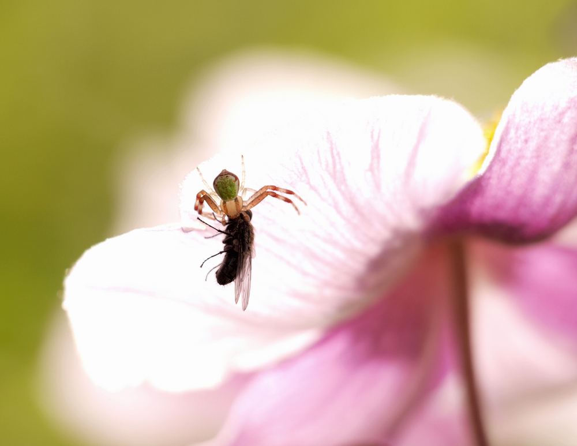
**distance the crab spider located at (236, 195) and the pink flower petal located at (295, 252)
Give it in centimetres.**
0.7 centimeters

**What is the distance between the camera and the crab spider? Give it in centimetres.**
9.3 centimeters

**From the camera's point of view, which is nearer: the surface at (238, 156) or the surface at (528, 363)?**
the surface at (238, 156)

**Compute the depth of the black fly in camera coordinates. Give it in centimetres.**
8.8 centimeters

**what depth is the pink flower petal located at (295, 252) at
Give it in centimetres.**
9.1 centimeters

**I'd like the distance from the camera to the surface at (482, 216). Give it in centimetres.**
9.5 centimeters

